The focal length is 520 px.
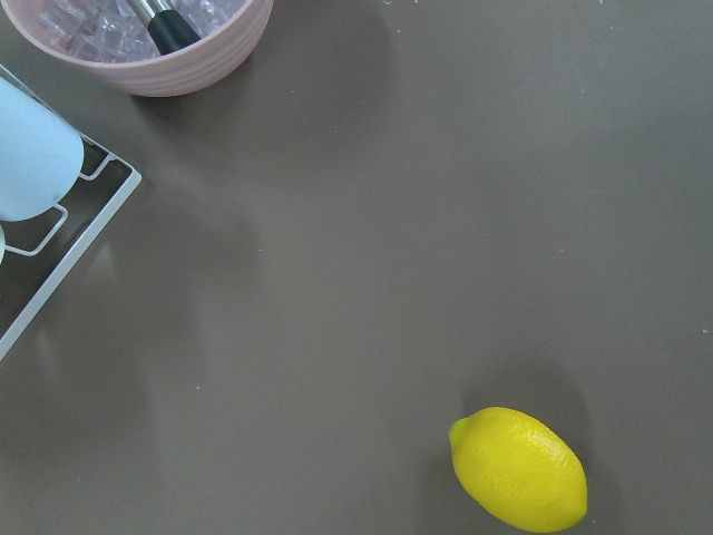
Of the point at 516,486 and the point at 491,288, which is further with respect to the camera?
the point at 491,288

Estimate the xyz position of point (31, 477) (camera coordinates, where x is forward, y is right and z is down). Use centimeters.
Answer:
(36.9, -23.3, 14.8)

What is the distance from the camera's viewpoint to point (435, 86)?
1.407ft

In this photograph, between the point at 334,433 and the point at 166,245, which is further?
the point at 166,245

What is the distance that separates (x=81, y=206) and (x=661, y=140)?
0.46 m

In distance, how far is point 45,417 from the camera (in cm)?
37.8

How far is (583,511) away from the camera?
309 millimetres

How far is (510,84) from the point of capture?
16.77 inches

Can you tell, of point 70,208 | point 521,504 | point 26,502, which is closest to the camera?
point 521,504

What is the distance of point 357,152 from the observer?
0.42 m

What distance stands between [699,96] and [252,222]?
14.69 inches

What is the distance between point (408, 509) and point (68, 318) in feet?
0.95

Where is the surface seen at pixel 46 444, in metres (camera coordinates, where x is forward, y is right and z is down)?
(0.374, -0.225, 0.126)

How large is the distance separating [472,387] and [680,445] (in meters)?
0.14

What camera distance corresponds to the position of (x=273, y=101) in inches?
16.99

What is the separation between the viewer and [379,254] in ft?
1.30

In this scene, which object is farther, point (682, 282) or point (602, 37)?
point (602, 37)

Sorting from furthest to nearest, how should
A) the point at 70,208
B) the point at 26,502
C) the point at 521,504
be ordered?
the point at 70,208
the point at 26,502
the point at 521,504

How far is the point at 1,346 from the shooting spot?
38.7cm

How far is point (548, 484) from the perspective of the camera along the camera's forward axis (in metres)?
0.30

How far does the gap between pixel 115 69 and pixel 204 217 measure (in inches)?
4.75

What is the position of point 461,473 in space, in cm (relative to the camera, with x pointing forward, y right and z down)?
(32.2, 6.5, 12.6)

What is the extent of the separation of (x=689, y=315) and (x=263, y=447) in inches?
12.65
